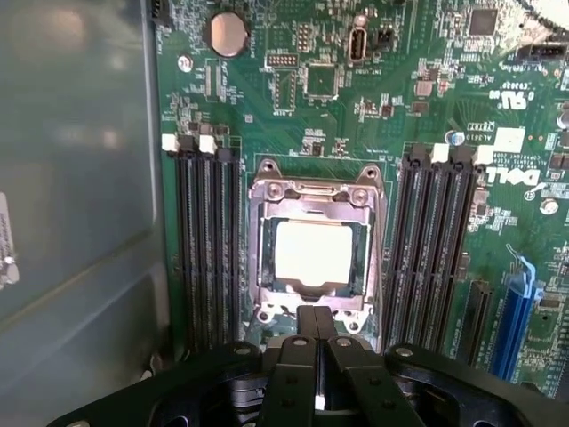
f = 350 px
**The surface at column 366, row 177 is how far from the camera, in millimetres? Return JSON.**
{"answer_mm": 187}

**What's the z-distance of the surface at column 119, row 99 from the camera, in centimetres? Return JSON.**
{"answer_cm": 16.3}

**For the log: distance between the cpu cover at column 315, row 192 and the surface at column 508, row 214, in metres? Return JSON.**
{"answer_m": 0.103}

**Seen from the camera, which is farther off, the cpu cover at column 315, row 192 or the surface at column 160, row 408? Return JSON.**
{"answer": "cpu cover at column 315, row 192"}

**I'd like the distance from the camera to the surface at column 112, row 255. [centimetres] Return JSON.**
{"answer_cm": 16.7}

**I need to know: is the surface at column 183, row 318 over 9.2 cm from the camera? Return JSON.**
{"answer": true}

